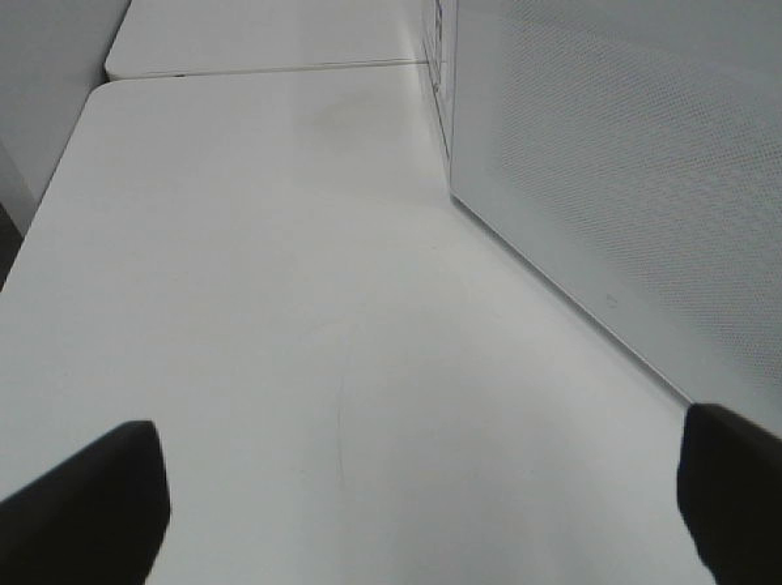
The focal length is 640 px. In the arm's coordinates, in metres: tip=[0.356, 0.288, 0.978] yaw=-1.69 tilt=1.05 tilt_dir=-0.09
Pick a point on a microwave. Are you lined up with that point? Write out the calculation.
Microwave: pixel (644, 144)
Going straight down, the gripper lands: below the picture
Gap right in the picture ≈ 0.123 m
Gap up in the picture ≈ 0.233 m
Picture right, in the arm's axes = (cos(yaw), sin(yaw)) = (cos(-1.69), sin(-1.69)) = (-0.119, -0.993)
Picture up, in the arm's axes = (-sin(yaw), cos(yaw)) = (0.993, -0.119)
Move = gap right × picture right + gap up × picture up = 0.123 × (-0.119, -0.993) + 0.233 × (0.993, -0.119) = (0.217, -0.150) m
New position = tip + move = (0.356, 0.288) + (0.217, -0.150) = (0.573, 0.138) m
Distance to move = √(0.217² + (-0.150)²) = 0.264 m
Lined up (within 0.02 m)? 0.264 ≥ 0.02, so no
